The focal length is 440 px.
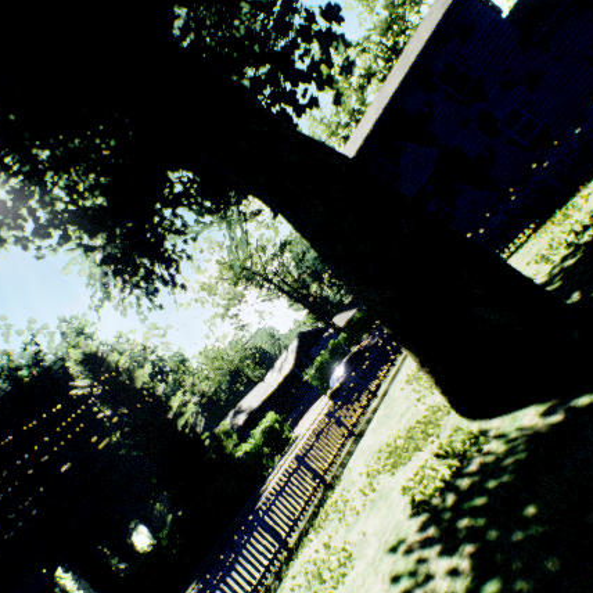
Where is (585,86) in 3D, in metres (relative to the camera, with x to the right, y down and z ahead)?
(11.45, -8.26, 19.30)

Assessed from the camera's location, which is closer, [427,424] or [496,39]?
[427,424]

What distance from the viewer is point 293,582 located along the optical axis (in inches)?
352

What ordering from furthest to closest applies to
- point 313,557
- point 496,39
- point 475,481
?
point 496,39 → point 313,557 → point 475,481

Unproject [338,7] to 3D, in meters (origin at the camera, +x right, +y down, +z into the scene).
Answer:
(1.31, -9.46, 15.61)

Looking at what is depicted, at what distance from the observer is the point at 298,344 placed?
5385cm

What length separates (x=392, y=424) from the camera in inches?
474

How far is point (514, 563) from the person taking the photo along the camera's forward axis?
164 inches

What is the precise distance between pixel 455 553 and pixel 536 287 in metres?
4.61

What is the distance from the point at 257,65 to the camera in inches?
566

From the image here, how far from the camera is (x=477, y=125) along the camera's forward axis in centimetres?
2139

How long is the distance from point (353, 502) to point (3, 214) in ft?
40.0

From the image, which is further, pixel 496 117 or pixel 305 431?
pixel 305 431

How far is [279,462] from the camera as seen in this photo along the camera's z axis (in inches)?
1200

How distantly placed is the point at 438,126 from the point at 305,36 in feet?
30.9

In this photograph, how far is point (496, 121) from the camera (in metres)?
21.0

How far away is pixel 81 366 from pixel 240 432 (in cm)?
1905

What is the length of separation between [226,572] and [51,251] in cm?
979

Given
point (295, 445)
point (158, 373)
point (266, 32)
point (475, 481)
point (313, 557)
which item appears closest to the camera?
point (475, 481)

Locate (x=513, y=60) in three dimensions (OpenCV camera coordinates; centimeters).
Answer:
(894, -972, 2001)

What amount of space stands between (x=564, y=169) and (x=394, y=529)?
43.8ft

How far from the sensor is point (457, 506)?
19.2 feet

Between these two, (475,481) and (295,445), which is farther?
(295,445)
